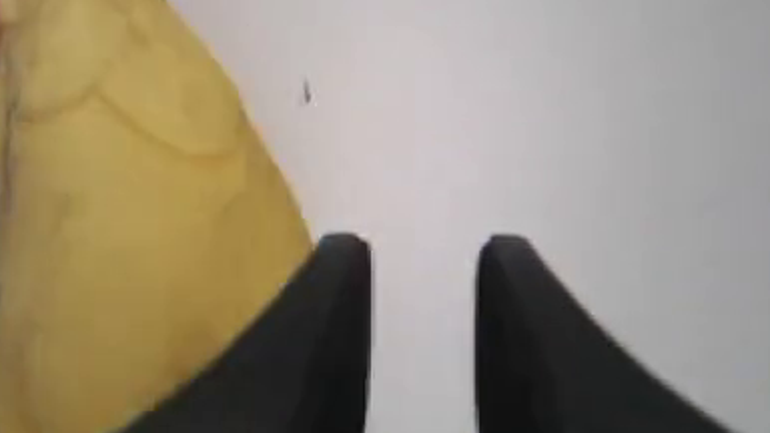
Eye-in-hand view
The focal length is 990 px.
How much more must the gripper move forward for its fingers to be level with the rubber chicken near (149, 231)?
[A] 170 mm
[B] 98 mm
Answer:
[B] 98 mm
Compute the lateral displacement of the rubber chicken near (149, 231) from the center of the fingertips.
[A] 60 mm to the right
[B] 60 mm to the left
Answer:
[B] 60 mm to the left
